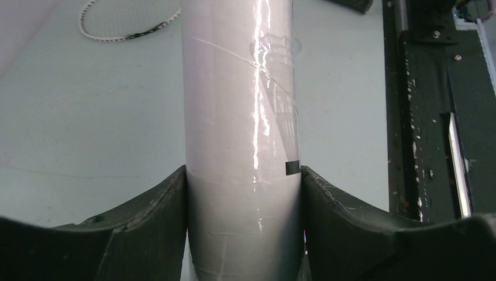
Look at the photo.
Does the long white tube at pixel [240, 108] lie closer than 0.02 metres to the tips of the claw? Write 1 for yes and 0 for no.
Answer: 0
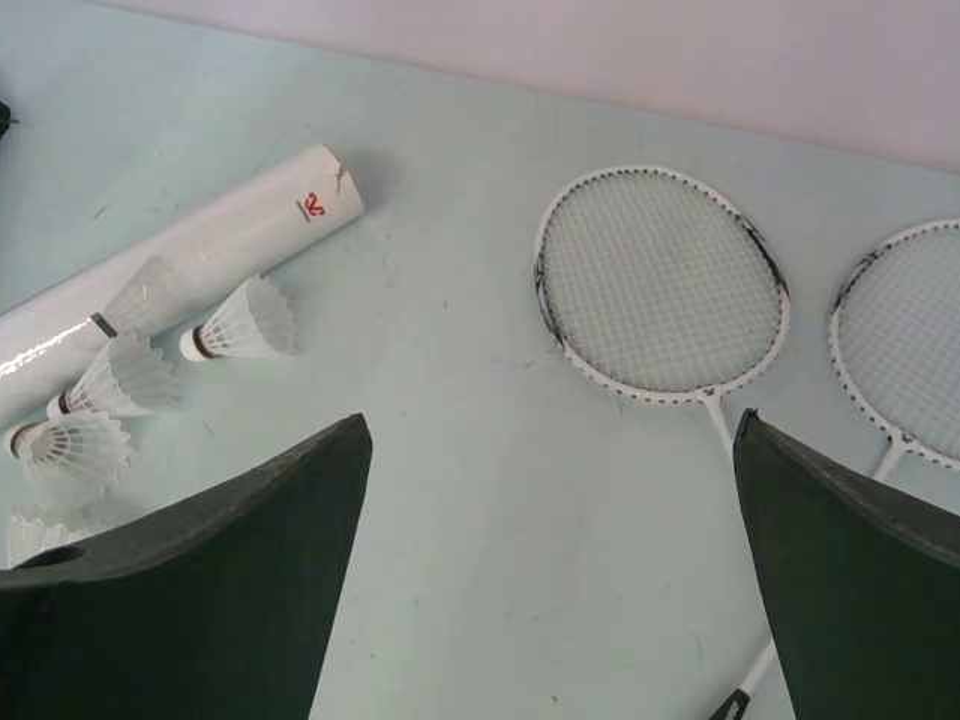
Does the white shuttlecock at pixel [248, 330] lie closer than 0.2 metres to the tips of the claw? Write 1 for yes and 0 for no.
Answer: 0
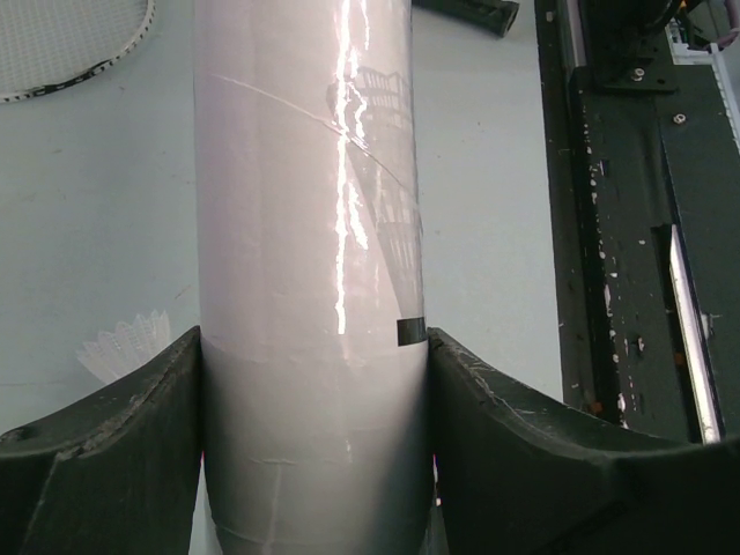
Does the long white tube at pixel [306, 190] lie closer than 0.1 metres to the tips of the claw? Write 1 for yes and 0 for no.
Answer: 1
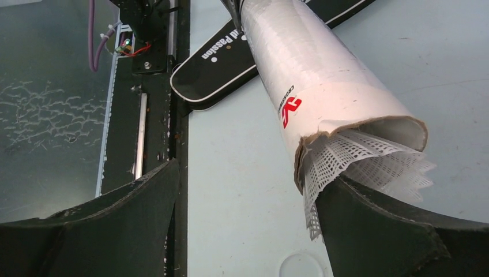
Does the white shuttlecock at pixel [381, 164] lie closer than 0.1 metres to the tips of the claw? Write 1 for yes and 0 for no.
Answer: 1
